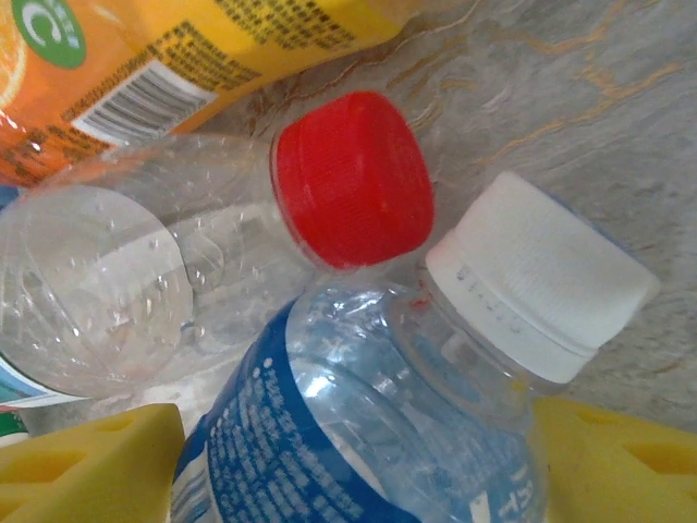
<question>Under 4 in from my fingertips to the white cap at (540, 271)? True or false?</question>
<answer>True.</answer>
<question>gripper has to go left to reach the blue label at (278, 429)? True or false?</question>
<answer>True.</answer>
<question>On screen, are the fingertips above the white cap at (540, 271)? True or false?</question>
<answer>False.</answer>
